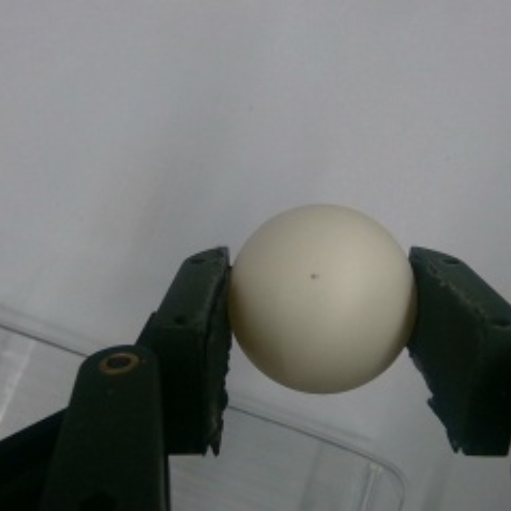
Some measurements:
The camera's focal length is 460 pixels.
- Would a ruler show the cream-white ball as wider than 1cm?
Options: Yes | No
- Yes
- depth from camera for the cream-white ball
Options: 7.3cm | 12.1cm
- 7.3cm
